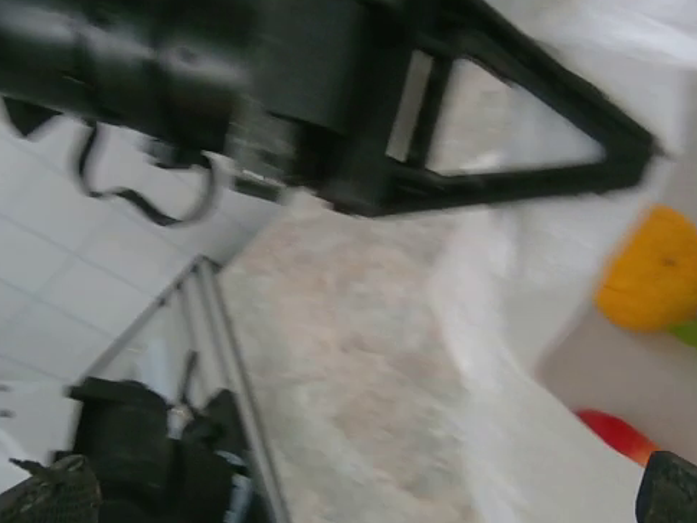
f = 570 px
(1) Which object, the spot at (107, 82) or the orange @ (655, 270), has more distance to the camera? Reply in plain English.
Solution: Between the spot at (107, 82) and the orange @ (655, 270), the object deeper in the scene is the orange @ (655, 270).
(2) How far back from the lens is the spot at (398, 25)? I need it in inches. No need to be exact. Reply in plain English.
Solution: The z-distance from the camera to the spot at (398, 25) is 5 inches.
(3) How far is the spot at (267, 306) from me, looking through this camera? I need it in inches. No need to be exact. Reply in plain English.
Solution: The camera sees the spot at (267, 306) at a depth of 22 inches.
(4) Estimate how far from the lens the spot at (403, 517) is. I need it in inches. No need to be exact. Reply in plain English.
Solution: The spot at (403, 517) lies at roughly 13 inches from the camera.
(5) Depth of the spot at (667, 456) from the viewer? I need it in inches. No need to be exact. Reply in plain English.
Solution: The z-distance from the camera to the spot at (667, 456) is 3 inches.
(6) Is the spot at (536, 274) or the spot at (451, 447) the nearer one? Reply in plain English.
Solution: Comparing the spot at (536, 274) with the spot at (451, 447), the nearer to the camera is the spot at (536, 274).
